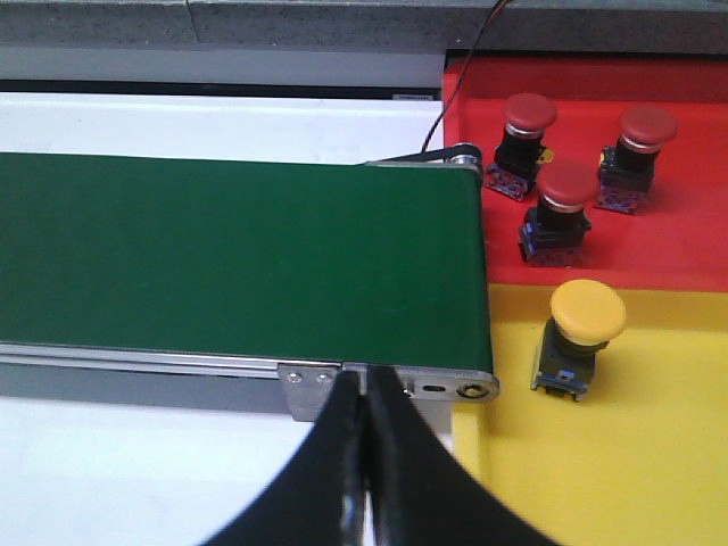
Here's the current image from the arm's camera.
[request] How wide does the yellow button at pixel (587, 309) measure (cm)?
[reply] 3.6 centimeters.
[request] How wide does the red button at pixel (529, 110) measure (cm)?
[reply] 3.5 centimeters.
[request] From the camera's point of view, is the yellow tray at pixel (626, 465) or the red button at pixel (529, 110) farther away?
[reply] The red button.
